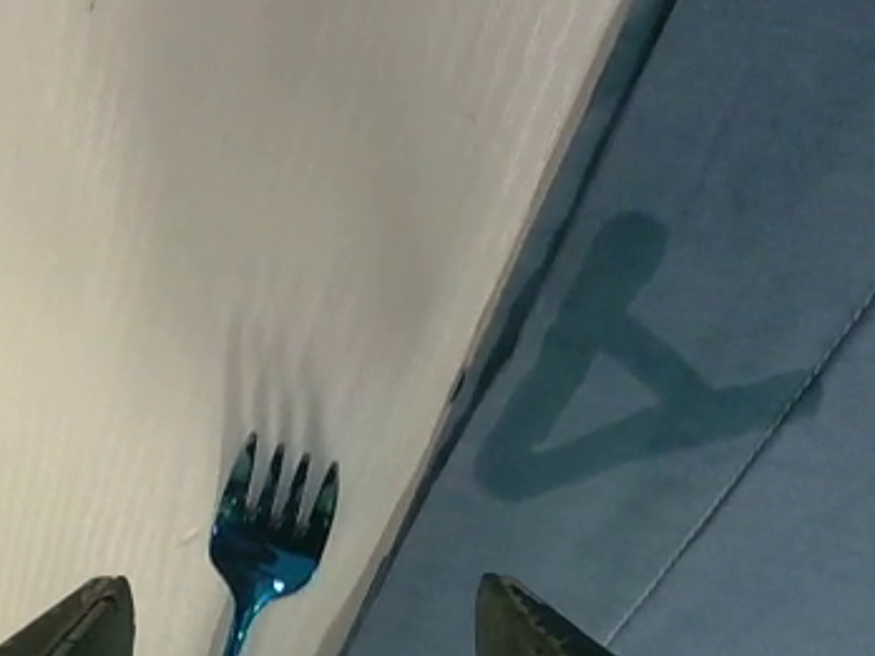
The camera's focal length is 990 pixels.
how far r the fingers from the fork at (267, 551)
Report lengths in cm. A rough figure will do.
About 6 centimetres straight-line.
